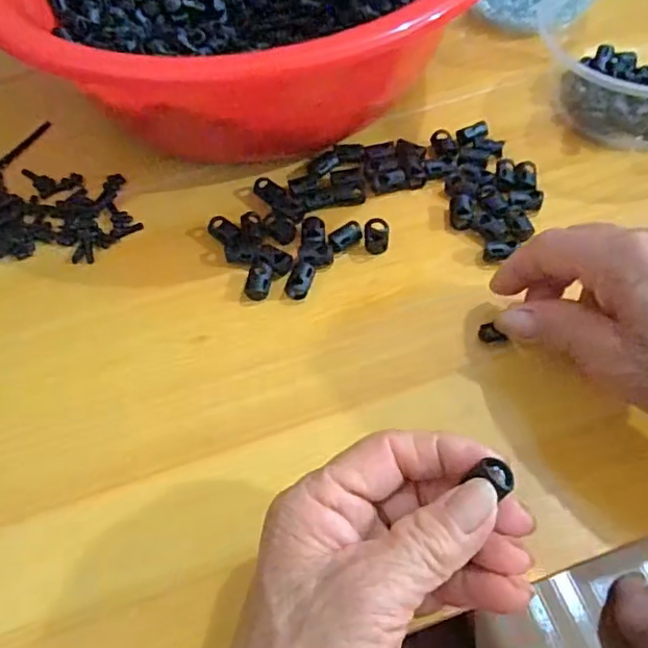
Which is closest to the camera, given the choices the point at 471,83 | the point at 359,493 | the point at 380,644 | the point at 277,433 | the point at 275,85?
the point at 380,644

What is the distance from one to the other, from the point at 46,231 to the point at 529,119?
1.059ft

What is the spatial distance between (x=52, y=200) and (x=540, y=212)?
12.00 inches

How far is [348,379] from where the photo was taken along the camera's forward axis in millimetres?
311

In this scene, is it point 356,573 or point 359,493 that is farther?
point 359,493

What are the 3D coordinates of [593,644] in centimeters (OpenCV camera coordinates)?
(30.1, 35.8, 67.4)

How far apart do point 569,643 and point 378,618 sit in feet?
1.993

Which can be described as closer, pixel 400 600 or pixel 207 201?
pixel 400 600

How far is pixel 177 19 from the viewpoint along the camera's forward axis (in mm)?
439

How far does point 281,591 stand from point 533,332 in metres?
0.161

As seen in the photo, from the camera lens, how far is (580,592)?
703mm

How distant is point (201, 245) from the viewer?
0.363m

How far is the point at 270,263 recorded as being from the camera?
344mm

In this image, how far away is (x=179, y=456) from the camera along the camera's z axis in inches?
11.39

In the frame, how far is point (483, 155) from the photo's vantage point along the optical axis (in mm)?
380

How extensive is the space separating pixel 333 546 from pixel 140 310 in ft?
0.615

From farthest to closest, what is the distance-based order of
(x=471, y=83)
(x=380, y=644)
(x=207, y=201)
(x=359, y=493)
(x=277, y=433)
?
(x=471, y=83), (x=207, y=201), (x=277, y=433), (x=359, y=493), (x=380, y=644)

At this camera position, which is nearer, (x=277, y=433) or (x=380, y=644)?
(x=380, y=644)

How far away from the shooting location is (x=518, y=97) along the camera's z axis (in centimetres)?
42.1

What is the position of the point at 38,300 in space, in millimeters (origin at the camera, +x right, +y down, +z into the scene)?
(-164, -13, 347)

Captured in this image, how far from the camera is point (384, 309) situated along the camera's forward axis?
0.333 meters

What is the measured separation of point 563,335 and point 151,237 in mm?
241

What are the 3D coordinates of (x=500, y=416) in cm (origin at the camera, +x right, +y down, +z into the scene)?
(8.6, 4.5, 29.5)
